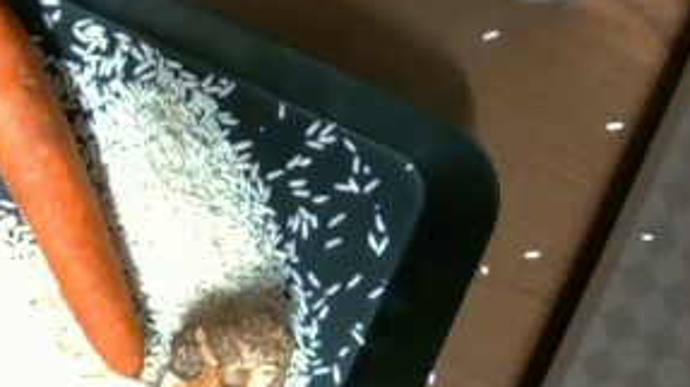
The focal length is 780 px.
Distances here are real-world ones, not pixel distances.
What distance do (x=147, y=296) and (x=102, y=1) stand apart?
10.1 centimetres

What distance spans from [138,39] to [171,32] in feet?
0.049

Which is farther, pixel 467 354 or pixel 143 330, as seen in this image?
pixel 467 354

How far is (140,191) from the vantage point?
0.857ft

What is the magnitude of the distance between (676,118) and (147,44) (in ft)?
0.644

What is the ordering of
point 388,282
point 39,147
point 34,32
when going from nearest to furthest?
1. point 39,147
2. point 34,32
3. point 388,282

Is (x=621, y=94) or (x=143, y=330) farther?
(x=621, y=94)

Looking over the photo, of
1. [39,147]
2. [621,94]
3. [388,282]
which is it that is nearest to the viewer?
[39,147]

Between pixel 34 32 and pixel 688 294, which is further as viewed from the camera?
pixel 688 294

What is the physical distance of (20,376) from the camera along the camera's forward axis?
0.254 metres

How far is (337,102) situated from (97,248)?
3.64 inches

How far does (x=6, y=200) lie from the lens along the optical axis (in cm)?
25.1

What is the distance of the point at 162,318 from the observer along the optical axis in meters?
0.264

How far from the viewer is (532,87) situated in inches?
11.78

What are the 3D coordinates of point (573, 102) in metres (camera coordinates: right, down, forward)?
(0.083, -0.034, 0.303)

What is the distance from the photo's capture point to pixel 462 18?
292 mm

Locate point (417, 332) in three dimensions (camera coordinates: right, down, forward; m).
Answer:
(0.023, 0.046, 0.269)

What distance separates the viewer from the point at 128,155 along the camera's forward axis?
260 mm

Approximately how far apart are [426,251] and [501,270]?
34 mm

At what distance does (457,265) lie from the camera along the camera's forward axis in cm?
26.5

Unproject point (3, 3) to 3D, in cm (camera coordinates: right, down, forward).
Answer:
(-10.6, -5.9, 22.9)

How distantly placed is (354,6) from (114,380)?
157 mm

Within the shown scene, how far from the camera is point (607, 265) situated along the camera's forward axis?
304 millimetres
